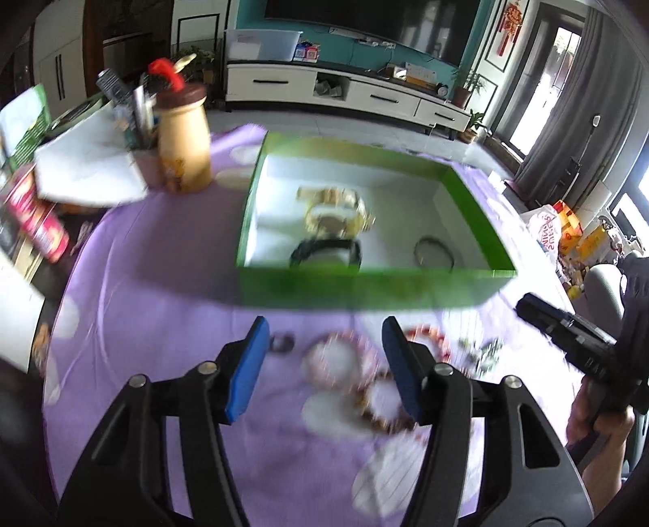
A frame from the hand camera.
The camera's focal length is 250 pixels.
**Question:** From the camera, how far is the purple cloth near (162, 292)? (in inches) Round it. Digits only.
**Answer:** 8

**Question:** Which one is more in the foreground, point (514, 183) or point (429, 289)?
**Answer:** point (429, 289)

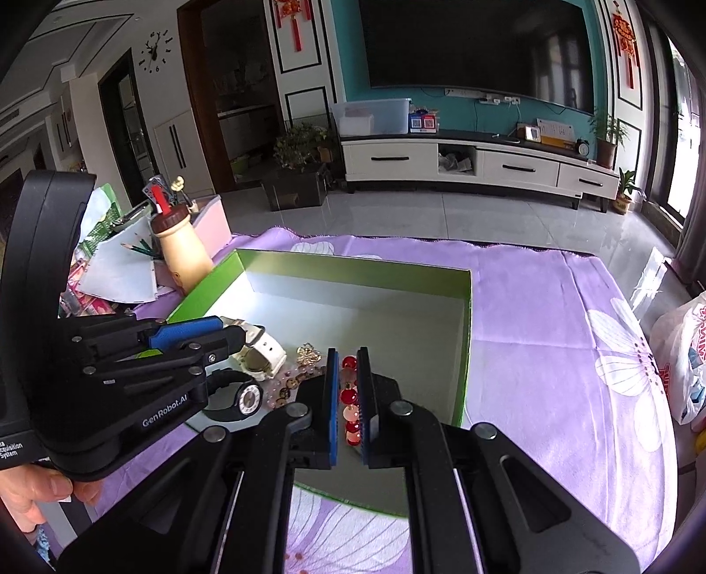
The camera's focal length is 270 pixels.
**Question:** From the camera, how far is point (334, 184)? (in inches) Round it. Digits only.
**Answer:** 73

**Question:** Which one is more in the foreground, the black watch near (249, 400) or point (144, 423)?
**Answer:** point (144, 423)

